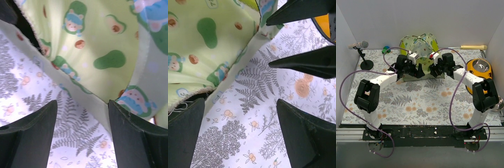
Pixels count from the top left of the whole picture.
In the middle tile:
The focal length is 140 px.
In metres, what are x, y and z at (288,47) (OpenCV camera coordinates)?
(0.090, -0.092, 0.349)

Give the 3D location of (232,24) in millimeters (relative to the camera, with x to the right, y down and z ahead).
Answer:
(-38, -117, 268)

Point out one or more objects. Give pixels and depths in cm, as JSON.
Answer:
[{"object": "tent fabric", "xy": [185, 52], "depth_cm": 22.5}]

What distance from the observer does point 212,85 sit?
0.729 feet

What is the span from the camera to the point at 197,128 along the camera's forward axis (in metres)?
0.12

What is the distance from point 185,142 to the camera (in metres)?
0.10

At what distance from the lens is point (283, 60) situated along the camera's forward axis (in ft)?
0.55

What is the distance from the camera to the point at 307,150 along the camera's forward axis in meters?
0.08

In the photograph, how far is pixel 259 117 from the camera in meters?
0.28

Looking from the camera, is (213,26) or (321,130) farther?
(213,26)

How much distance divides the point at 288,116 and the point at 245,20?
232 millimetres

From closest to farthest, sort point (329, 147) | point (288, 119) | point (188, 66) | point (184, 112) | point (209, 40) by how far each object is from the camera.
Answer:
1. point (329, 147)
2. point (184, 112)
3. point (288, 119)
4. point (188, 66)
5. point (209, 40)

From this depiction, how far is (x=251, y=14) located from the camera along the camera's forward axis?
29.1 centimetres

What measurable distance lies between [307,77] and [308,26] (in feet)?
0.47

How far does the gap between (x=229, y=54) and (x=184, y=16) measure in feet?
0.34

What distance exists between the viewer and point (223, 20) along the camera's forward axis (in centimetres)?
26.0

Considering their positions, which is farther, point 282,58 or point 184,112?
point 282,58

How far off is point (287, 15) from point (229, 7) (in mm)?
143
